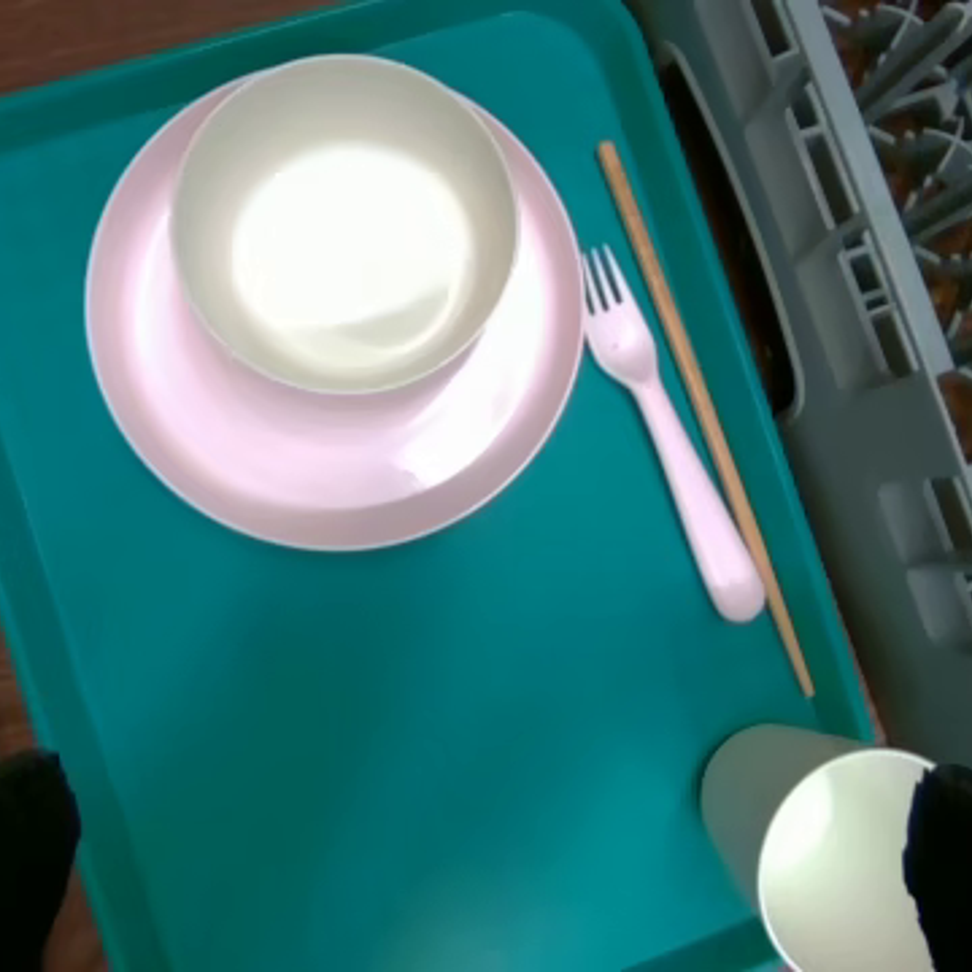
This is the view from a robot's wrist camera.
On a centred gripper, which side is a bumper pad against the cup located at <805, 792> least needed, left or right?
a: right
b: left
b
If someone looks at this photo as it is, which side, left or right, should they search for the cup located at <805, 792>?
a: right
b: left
a
